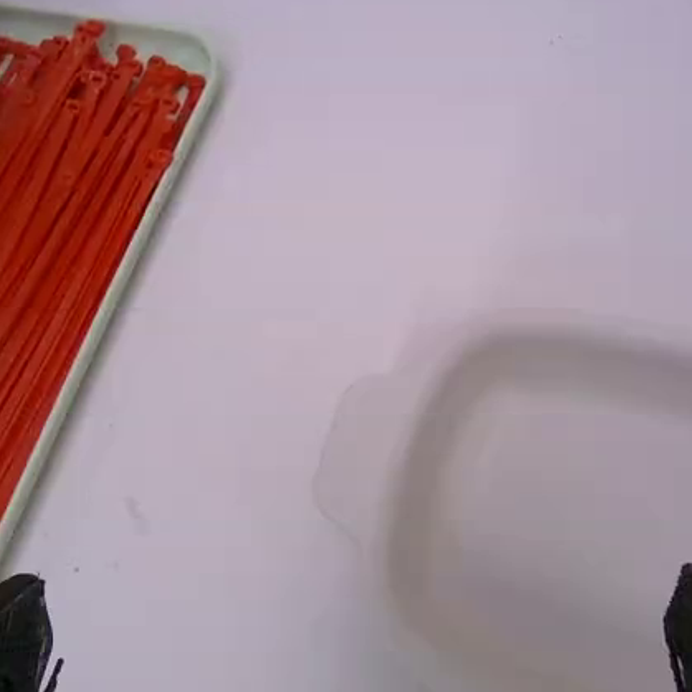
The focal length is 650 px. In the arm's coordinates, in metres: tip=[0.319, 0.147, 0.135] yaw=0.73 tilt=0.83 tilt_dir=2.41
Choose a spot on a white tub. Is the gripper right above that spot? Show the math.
White tub: at (605, 512)
Going straight down, the gripper lands at: (415, 614)
Offset right in the image ≈ 0.074 m
Offset up in the image ≈ 0.037 m
Image right, in the arm's axes = (cos(yaw), sin(yaw)) = (cos(0.73), sin(0.73)) = (0.745, 0.667)
Image up, in the arm's axes = (-sin(yaw), cos(yaw)) = (-0.667, 0.745)
Move = offset right · image right + offset up · image up = 0.074 · (0.745, 0.667) + 0.037 · (-0.667, 0.745) = (0.030, 0.077) m
Target = tip + move = (0.319, 0.147) + (0.030, 0.077) = (0.349, 0.224) m
Distance to move = √(0.030² + 0.077²) = 0.083 m
Lined up (within 0.02 m)? 0.083 ≥ 0.02, so no
